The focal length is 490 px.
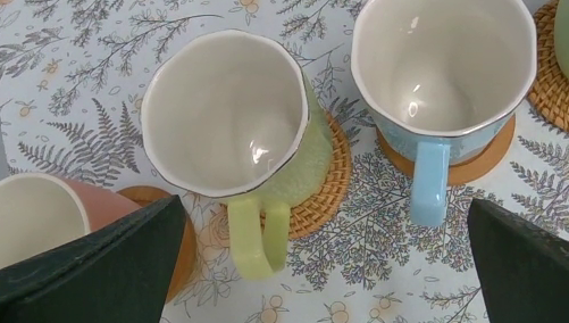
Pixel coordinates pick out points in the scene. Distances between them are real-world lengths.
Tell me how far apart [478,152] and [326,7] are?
0.535ft

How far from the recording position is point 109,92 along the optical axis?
401 millimetres

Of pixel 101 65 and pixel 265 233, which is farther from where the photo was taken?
pixel 101 65

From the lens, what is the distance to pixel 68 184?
26.3 cm

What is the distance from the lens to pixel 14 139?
41.7cm

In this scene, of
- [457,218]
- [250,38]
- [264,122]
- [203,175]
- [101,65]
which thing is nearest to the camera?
[250,38]

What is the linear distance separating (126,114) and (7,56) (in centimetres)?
13.6

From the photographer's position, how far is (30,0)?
44.6 centimetres

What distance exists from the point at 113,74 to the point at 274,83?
0.189 m

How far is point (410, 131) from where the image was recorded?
20.9 centimetres

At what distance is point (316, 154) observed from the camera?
0.857ft

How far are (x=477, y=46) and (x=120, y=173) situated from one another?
27.0 centimetres

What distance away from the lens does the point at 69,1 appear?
433 mm

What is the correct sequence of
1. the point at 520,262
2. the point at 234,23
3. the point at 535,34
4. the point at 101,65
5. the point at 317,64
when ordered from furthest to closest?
the point at 101,65 → the point at 234,23 → the point at 317,64 → the point at 535,34 → the point at 520,262

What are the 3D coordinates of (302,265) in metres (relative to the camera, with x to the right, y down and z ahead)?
(0.013, 0.069, 0.327)

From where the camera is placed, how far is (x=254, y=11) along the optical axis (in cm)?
37.9

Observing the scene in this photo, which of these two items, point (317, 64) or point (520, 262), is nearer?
point (520, 262)

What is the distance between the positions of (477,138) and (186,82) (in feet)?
0.480

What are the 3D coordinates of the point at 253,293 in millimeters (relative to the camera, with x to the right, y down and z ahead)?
(-20, 89, 333)

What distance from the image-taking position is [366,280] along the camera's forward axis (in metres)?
0.313

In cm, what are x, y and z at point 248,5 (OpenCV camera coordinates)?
(-2.8, -12.2, 38.2)

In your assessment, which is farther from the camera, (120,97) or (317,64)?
(120,97)

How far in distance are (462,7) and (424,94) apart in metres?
0.094
